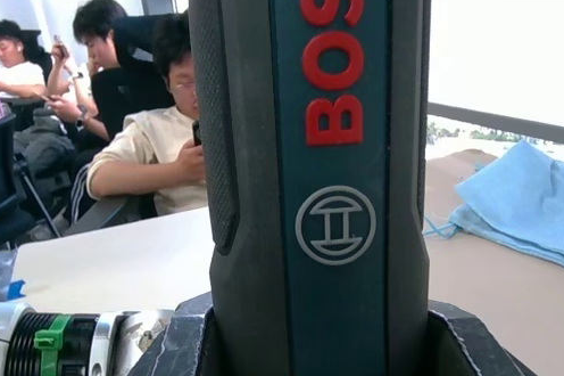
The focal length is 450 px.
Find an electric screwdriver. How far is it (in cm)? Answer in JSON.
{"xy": [310, 70], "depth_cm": 5.9}
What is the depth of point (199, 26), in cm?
6.3
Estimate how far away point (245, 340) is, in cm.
7.2
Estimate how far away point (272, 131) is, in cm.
6.2
